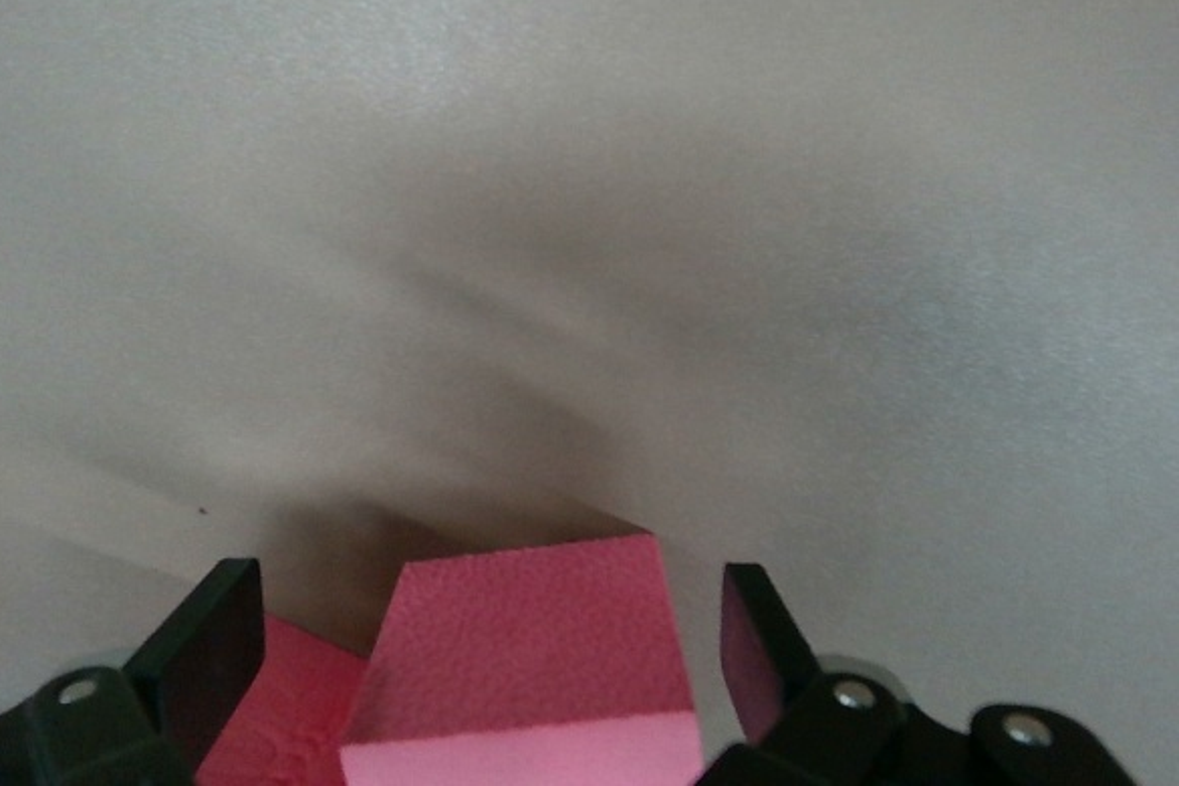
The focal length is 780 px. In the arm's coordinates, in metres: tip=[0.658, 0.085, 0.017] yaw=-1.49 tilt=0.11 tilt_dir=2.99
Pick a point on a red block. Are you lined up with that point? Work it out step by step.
Red block: pixel (537, 643)
Going straight down, the gripper lands at: (491, 606)
Offset right in the image: about 0.010 m
Offset up in the image: about 0.002 m
Image right, in the arm's axes = (cos(yaw), sin(yaw)) = (cos(-1.49), sin(-1.49)) = (0.081, -0.997)
Image up, in the arm's axes = (-sin(yaw), cos(yaw)) = (0.997, 0.081)
Move = offset right * image right + offset up * image up = 0.010 * (0.081, -0.997) + 0.002 * (0.997, 0.081) = (0.003, -0.010) m
Target = tip + move = (0.658, 0.085) + (0.003, -0.010) = (0.661, 0.075) m
Length of the move = sqrt(0.003^2 + (-0.010)^2) = 0.010 m
Lined up (within 0.02 m)? 0.010 < 0.02, so yes
